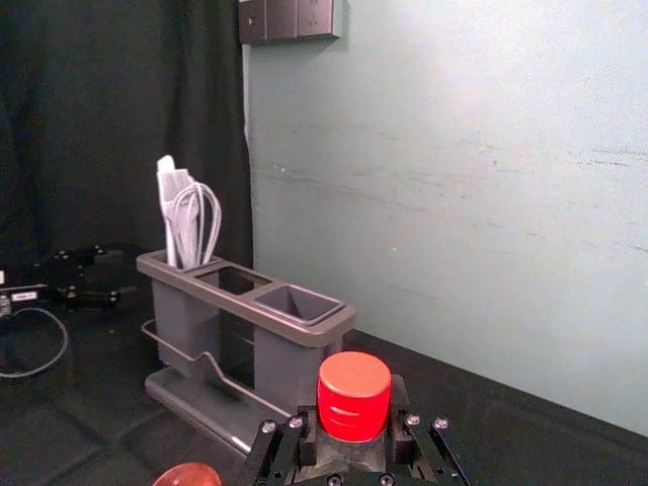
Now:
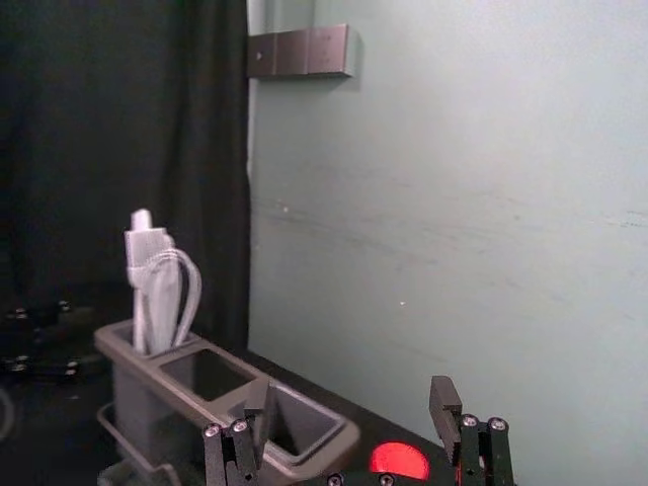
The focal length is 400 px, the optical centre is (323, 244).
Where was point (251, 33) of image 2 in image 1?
[241, 0]
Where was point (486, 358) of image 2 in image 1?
[471, 293]
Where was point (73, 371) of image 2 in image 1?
[115, 298]
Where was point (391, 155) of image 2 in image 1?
[379, 111]
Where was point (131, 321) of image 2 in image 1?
[163, 249]
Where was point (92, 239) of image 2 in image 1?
[105, 203]
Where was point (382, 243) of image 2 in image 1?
[374, 195]
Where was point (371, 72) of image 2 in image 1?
[357, 32]
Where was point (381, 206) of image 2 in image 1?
[371, 159]
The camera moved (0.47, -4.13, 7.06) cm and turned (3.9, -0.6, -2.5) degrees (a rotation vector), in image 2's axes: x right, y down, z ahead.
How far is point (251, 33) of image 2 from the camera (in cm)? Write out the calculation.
Match in image 1: (241, 0)
Lens distortion: small
Corrected for the turn = (241, 0) rotated by (-3.9, 0.6, 2.5) degrees = (258, 33)
Parallax in x = 258 - 251 = 7 px, too small to triangulate
Depth by eye ≈ 87.5 cm
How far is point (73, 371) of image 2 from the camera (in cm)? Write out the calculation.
Match in image 1: (115, 298)
Lens distortion: small
Corrected for the turn = (115, 298) rotated by (-3.9, 0.6, 2.5) degrees = (115, 317)
Parallax in y = 317 - 371 = -54 px
Pixels from centre = 317 - 244 = 73 px
Depth = (focal length * move down - pixels from centre * move ahead) / parallax = (400 * (-4.13) - 73 * 7.06) / (-54) = (-1652 - 515.38) / (-54) = -2167.38 / (-54) = 40.1 cm
